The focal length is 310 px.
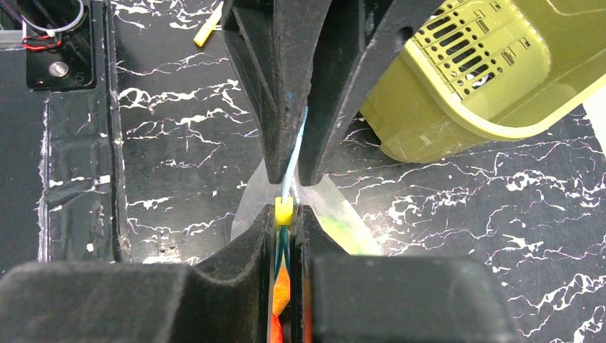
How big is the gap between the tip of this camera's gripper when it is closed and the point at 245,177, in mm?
234

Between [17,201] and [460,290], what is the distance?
0.430 meters

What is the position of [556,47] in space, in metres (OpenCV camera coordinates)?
(0.388, -0.195, 0.471)

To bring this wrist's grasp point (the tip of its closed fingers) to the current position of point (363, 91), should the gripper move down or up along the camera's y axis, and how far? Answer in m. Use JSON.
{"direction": "up", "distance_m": 0.051}

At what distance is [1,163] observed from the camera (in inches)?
12.94

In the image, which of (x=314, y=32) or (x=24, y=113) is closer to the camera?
(x=314, y=32)

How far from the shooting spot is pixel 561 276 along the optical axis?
16.49 inches

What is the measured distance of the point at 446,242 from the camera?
401 mm

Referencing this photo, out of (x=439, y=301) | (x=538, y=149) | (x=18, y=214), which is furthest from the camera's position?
(x=538, y=149)

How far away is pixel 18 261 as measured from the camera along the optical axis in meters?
0.310

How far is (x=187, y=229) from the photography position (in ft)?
1.140

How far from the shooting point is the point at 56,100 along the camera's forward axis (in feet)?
1.168

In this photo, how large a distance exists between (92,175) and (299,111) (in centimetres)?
32.3

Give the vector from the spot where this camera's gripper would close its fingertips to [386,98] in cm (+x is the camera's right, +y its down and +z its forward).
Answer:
(9.6, -9.8, 17.7)

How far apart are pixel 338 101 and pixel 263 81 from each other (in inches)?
1.31

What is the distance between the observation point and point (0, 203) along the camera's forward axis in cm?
31.9

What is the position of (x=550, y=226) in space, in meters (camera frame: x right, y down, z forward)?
(0.352, 0.074, 0.436)

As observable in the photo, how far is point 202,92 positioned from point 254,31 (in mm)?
286

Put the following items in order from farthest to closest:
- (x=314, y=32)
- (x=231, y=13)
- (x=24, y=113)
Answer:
(x=24, y=113)
(x=231, y=13)
(x=314, y=32)

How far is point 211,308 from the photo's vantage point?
0.155 feet

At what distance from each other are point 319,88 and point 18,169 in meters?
0.369

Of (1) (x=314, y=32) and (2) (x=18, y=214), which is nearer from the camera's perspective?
(1) (x=314, y=32)

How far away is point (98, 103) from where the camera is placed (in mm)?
364

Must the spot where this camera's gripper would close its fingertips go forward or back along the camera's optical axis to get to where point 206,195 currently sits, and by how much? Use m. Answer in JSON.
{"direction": "forward", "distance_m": 0.211}

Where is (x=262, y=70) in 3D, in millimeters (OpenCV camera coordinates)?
(-17, -44, 130)

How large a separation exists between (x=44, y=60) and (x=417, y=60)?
16.28 inches

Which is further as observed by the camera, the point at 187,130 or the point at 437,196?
the point at 437,196
